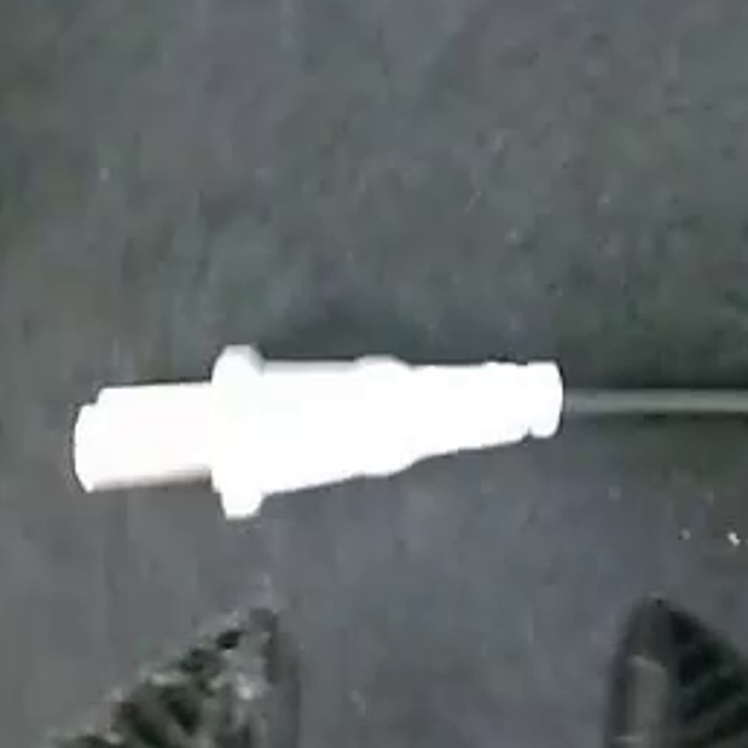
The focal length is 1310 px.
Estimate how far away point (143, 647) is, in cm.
17.6
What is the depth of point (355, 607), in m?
0.172
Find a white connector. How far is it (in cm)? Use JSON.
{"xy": [273, 427], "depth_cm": 15.7}
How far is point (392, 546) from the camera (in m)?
0.168
